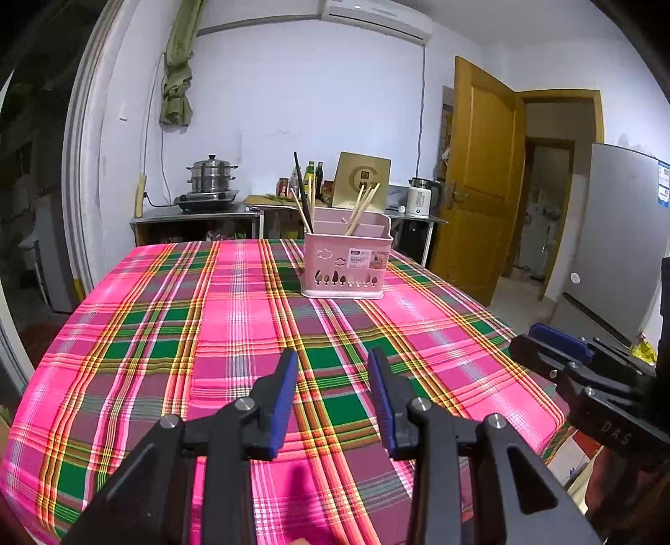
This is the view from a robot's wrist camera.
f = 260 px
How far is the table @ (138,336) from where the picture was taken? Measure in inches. 10.8 inches
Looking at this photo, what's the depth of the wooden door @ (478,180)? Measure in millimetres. 1489 millimetres
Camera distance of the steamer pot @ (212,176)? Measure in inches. 48.0 inches
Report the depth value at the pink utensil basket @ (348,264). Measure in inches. 16.6 inches
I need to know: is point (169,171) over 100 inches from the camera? no
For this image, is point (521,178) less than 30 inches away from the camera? no
